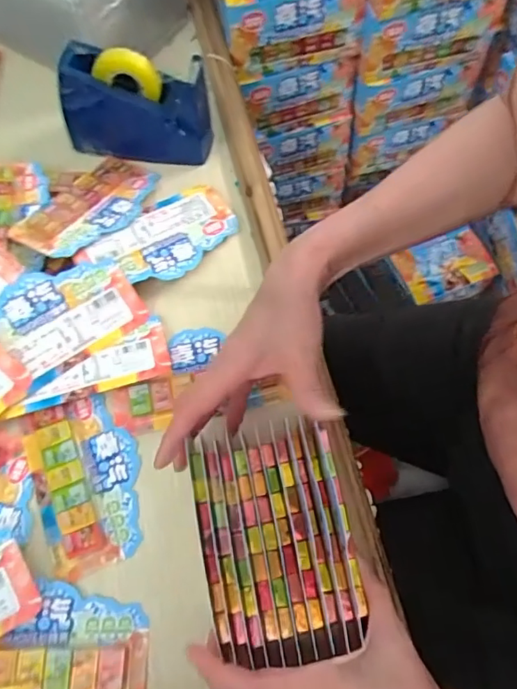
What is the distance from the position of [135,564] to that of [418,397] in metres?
0.317

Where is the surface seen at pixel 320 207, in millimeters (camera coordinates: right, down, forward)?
(100, -221, 838)

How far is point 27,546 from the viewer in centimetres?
36.3

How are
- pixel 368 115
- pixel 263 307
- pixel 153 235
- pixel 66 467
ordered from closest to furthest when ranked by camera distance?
1. pixel 263 307
2. pixel 66 467
3. pixel 153 235
4. pixel 368 115

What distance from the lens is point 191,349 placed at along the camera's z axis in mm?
433

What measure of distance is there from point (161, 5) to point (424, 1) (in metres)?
0.277

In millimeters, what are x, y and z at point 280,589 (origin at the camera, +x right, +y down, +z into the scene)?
(14, 155, 321)

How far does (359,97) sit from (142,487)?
54.7 centimetres

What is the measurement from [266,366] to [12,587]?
0.226 metres

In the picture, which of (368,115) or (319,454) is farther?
(368,115)

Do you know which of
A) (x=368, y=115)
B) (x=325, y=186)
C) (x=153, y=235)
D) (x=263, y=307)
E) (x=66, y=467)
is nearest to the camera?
(x=263, y=307)

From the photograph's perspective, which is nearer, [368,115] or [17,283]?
[17,283]

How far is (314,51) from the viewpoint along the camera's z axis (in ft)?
1.961

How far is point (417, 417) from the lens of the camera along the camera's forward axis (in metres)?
0.526

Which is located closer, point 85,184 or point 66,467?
point 66,467

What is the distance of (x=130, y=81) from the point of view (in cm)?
46.7

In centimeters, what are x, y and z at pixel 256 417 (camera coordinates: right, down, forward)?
(-0.2, 5.7, 40.1)

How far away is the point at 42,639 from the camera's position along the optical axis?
33.5cm

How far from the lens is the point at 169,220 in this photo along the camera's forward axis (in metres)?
0.472

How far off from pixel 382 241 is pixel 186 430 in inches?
7.24

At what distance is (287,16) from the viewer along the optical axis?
0.553 meters

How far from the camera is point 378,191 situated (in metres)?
0.350

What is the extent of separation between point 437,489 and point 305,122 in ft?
1.590
